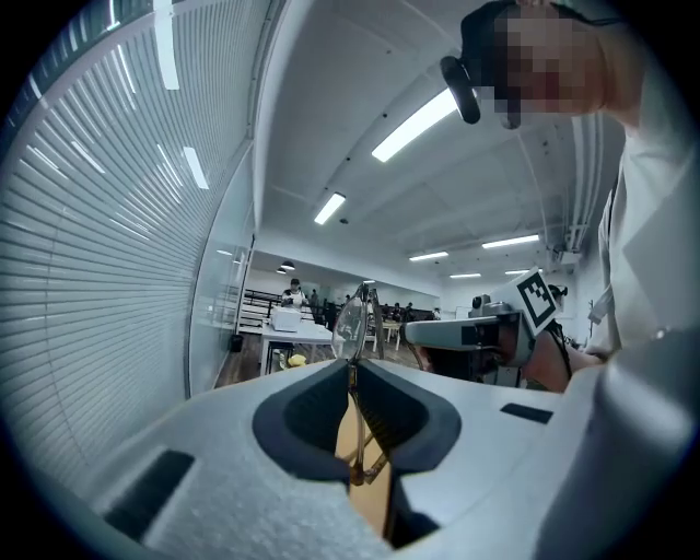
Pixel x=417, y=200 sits 348.6 cm from the camera.
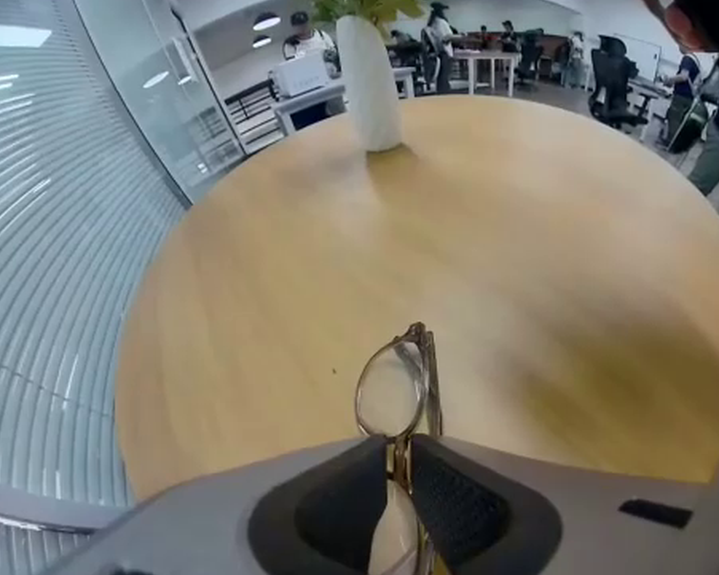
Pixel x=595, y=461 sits 7.5 cm from the camera.
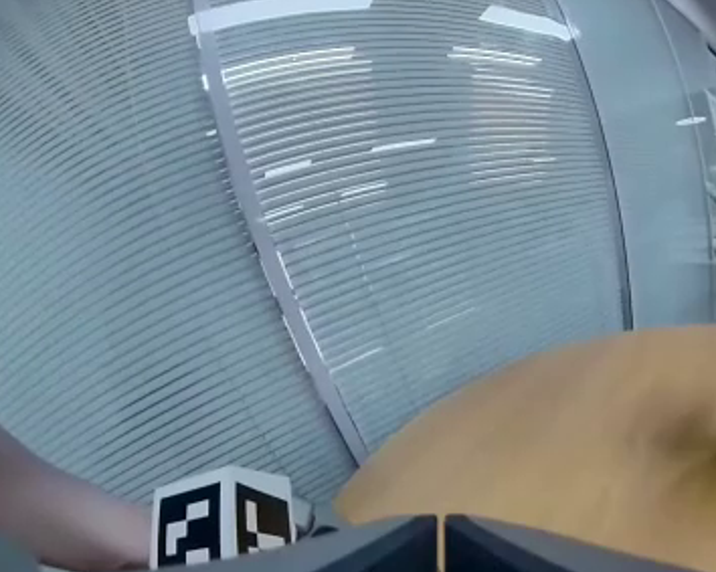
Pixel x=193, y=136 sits 58.7 cm from the camera.
